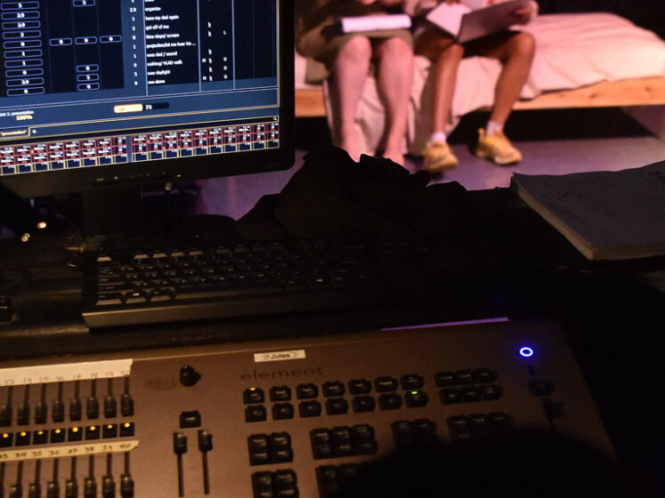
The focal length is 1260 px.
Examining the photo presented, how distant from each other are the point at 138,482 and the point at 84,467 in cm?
5

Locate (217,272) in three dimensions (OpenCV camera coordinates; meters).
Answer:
(-0.12, 0.02, 1.33)

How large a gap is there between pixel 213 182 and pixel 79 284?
3.43m

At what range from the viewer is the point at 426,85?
16.2 feet

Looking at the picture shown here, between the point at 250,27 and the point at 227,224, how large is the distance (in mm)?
249

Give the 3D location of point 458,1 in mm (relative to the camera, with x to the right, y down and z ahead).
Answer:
(511, -996, 5071)

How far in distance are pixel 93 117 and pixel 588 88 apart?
12.5 ft

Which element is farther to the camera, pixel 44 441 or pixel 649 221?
pixel 649 221

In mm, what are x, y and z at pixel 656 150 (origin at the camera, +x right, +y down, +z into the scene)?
(1310, -398, 5027)

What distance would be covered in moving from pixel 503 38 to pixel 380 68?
53 centimetres

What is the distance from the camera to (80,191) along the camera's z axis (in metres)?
1.56

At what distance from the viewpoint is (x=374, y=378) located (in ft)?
3.99

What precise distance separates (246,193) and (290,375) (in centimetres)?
350

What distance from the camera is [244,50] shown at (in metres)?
1.53

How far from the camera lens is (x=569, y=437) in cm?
63

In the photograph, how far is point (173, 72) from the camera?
4.98 feet

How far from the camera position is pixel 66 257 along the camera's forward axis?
59.5 inches

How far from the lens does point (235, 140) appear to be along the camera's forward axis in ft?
5.15

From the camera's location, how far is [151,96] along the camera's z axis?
4.99 ft
